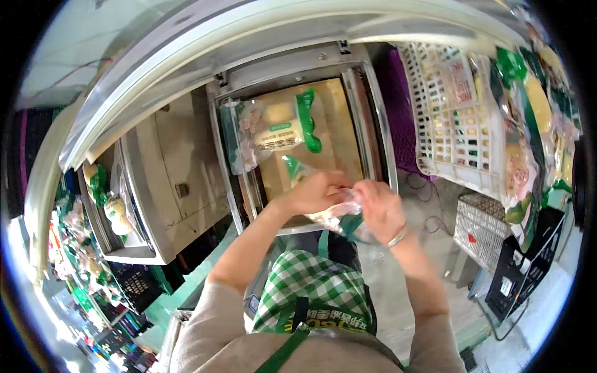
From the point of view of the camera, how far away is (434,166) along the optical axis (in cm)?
36.8

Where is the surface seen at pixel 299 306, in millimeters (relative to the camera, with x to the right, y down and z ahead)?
(10, 300, 403)

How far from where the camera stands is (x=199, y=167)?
0.538 m

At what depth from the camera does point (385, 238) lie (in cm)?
27.7

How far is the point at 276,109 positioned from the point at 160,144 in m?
0.323

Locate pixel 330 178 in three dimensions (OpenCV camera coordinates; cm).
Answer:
(6.0, -1.2, 32.6)

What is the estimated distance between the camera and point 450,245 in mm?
1082

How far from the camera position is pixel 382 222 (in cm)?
27.2

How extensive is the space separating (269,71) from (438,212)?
1301 mm

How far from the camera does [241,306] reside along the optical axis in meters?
0.280

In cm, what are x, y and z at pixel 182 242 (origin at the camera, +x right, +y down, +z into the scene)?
(-27.5, 14.0, 39.2)

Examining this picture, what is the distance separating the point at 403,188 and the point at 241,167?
0.901m

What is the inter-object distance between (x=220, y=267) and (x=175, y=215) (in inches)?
8.37

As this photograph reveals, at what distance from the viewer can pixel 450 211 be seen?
1.042 m

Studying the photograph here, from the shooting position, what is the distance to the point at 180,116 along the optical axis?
48.1 cm

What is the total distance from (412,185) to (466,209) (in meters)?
0.496

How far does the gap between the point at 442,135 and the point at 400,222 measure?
0.230 metres

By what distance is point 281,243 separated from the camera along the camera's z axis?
3.795 feet
